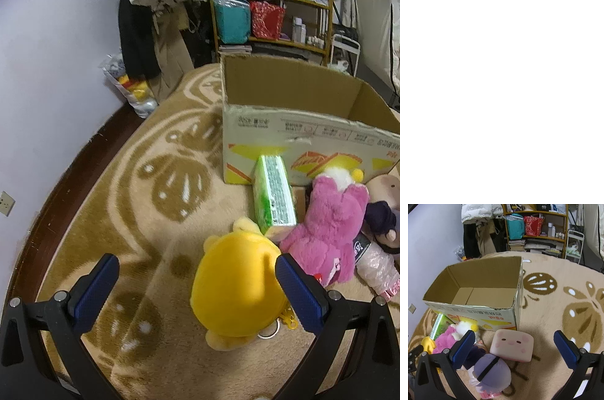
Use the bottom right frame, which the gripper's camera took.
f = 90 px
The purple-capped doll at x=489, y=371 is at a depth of 10.7 cm.
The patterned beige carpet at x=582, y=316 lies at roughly 18.8 cm from the camera.
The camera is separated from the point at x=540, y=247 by 91.1 cm.
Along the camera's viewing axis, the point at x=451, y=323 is 22.8 cm out.
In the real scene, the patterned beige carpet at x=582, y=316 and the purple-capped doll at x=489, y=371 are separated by 25.6 cm, point to point.
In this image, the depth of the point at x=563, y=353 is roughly 6.8 cm.
